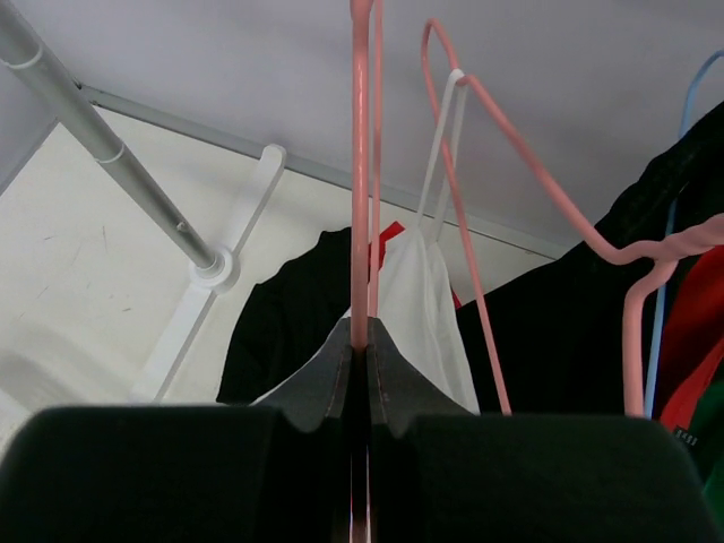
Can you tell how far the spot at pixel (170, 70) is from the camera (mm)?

~556 mm

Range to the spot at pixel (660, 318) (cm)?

~22.8 cm

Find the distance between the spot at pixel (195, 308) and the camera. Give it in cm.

~52.1 cm

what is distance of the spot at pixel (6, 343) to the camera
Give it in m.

~0.529 m

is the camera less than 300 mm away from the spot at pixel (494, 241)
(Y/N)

N

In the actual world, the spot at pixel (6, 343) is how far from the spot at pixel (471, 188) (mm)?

~595 mm

